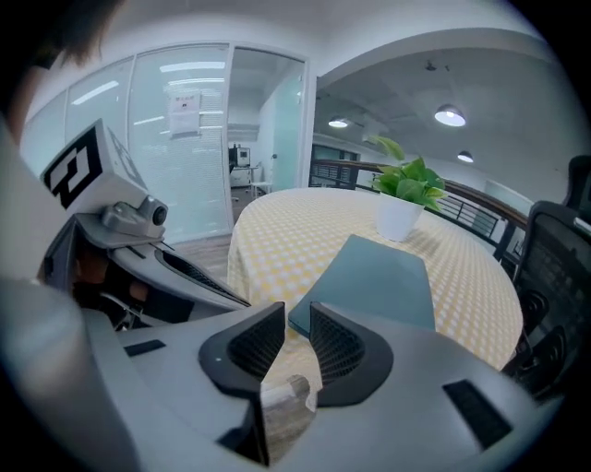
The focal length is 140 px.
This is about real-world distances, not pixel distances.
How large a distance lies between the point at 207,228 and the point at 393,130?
617.5 cm

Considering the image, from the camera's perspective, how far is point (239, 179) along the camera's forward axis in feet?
12.55

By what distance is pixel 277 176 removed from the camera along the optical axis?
2397 mm

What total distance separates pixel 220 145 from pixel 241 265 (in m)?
1.62

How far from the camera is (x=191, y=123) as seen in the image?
0.99 meters

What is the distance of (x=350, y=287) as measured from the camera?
0.16 m

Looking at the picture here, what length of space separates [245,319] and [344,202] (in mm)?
568

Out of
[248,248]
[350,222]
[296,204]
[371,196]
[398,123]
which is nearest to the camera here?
[248,248]

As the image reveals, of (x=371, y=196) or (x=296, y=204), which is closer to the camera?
(x=296, y=204)

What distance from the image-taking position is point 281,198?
539mm

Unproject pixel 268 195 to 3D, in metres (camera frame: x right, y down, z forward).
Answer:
(-0.111, -0.165, 0.572)

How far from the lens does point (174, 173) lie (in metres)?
1.15

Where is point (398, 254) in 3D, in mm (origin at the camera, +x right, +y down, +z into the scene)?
(189, 37, 217)

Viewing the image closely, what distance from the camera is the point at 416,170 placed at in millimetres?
195

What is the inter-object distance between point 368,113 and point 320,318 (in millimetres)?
5603

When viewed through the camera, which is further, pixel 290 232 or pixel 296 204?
pixel 296 204

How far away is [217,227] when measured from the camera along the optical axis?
1.65 meters
